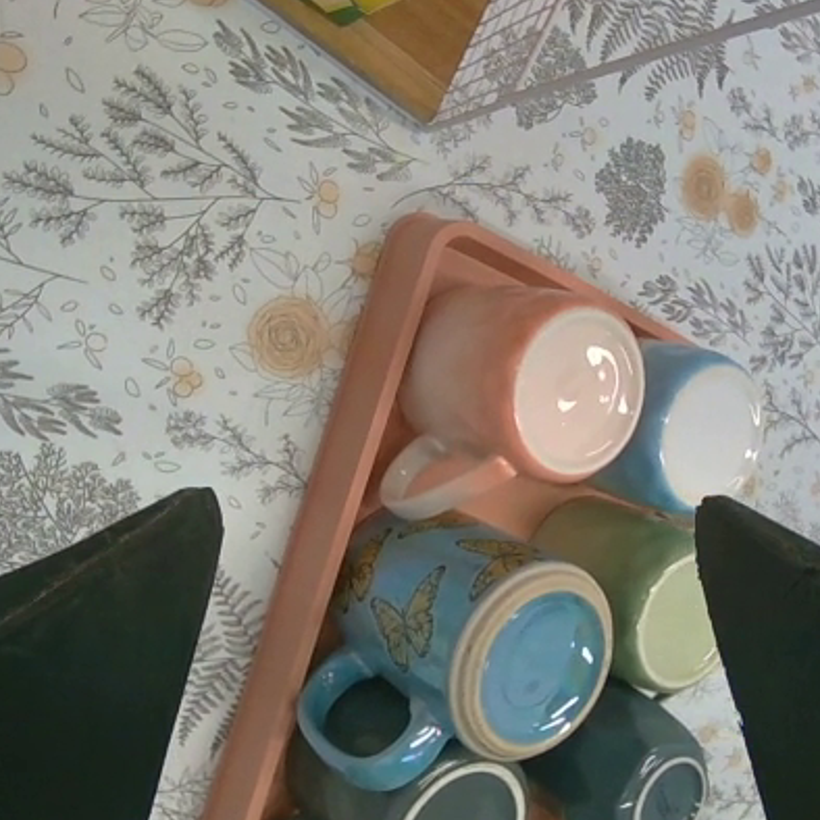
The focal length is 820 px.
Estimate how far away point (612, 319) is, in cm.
35.1
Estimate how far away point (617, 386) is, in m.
0.357
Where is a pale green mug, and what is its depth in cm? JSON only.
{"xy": [637, 552], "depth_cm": 40.1}
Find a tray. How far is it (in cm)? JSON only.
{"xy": [429, 254], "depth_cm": 37.8}
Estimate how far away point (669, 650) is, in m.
0.404
